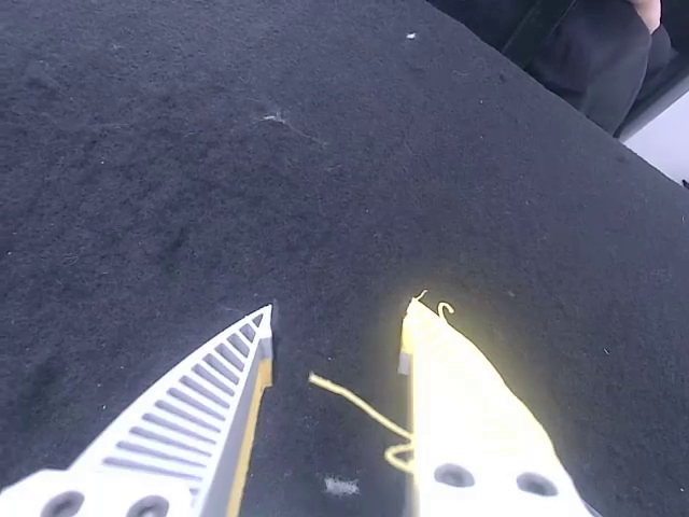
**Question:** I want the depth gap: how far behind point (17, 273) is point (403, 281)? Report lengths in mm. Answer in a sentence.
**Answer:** With point (17, 273) set to zero depth, point (403, 281) sits at 59 mm.

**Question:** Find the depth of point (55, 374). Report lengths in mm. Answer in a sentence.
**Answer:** From the lens, point (55, 374) is about 178 mm away.

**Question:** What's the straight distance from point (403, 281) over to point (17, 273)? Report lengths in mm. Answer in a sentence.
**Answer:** A string stretched from point (403, 281) to point (17, 273) would measure 169 mm.

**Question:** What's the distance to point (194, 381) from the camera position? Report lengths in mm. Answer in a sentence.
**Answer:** Point (194, 381) is at a depth of 101 mm.

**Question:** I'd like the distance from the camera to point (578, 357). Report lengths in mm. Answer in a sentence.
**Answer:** Point (578, 357) lies at roughly 264 mm from the camera.

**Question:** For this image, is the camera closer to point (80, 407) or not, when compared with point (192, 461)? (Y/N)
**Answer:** N

